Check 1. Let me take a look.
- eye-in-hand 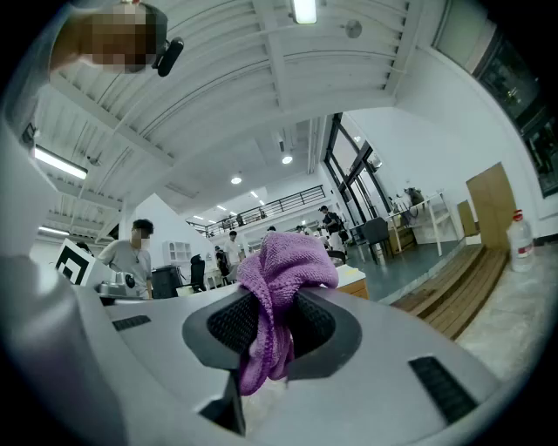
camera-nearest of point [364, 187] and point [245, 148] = Point [364, 187]
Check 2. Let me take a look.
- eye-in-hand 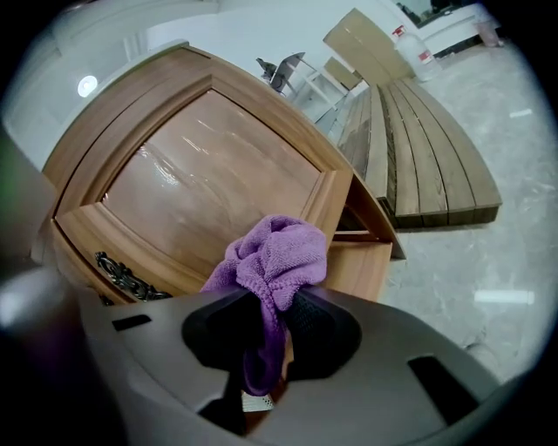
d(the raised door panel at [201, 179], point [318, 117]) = 2.32 m
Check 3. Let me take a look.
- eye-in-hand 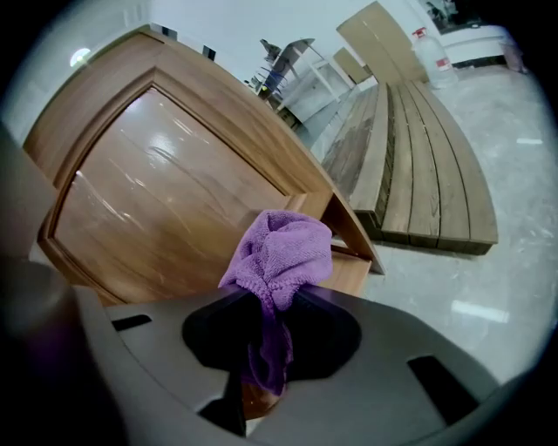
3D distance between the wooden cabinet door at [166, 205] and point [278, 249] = 0.09 m
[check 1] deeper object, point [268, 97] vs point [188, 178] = Point [188, 178]
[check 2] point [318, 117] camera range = 1.69 m
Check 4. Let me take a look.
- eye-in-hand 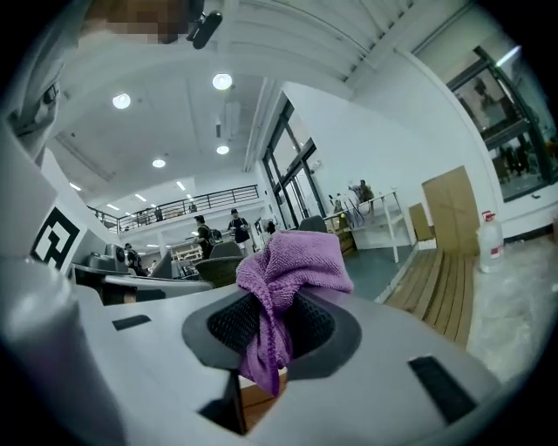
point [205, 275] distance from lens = 0.69 m
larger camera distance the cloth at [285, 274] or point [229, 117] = Point [229, 117]
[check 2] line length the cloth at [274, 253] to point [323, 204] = 0.10 m
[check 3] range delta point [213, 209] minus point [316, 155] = -0.57 m
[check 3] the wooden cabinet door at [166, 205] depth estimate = 0.09 m
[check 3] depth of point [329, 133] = 0.72 m
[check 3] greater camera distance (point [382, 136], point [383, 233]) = Point [382, 136]
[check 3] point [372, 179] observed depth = 0.35 m
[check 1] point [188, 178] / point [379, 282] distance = 7.00 m
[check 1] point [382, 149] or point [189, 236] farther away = Point [189, 236]
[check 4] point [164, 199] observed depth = 5.05 m
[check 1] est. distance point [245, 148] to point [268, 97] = 3.93 m
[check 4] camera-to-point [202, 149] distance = 4.91 m
